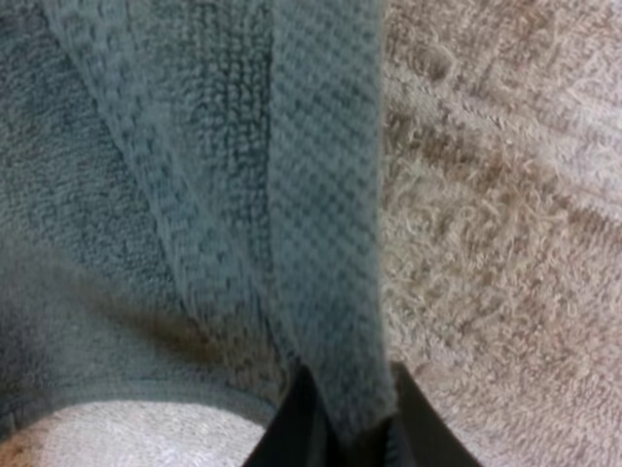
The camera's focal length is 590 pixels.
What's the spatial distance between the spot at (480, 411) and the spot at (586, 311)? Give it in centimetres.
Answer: 4.6 centimetres
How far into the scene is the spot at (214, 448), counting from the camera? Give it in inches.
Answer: 7.6 inches
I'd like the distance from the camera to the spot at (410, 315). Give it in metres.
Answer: 0.186 metres
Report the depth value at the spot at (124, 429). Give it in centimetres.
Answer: 19.0 centimetres
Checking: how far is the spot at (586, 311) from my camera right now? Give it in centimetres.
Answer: 18.6 centimetres
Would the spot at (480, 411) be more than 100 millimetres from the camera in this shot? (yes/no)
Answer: yes
